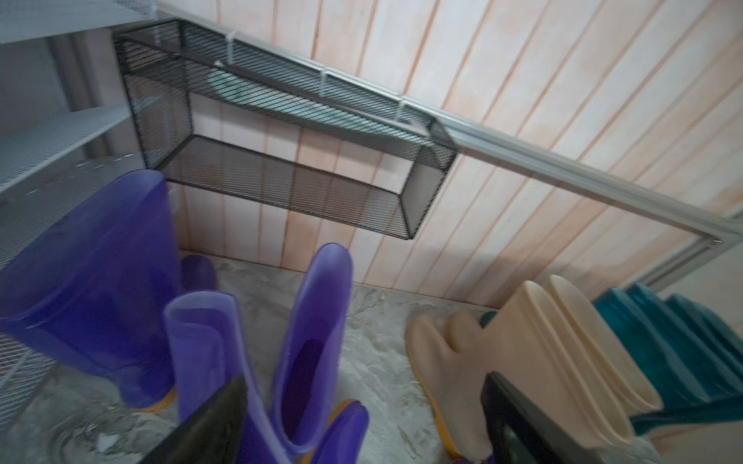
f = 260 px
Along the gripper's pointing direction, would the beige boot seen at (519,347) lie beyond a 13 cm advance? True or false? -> True
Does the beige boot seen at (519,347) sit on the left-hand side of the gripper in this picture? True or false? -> False
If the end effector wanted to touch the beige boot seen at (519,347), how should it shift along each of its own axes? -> 19.5 cm right, 17.5 cm down, 17.0 cm forward
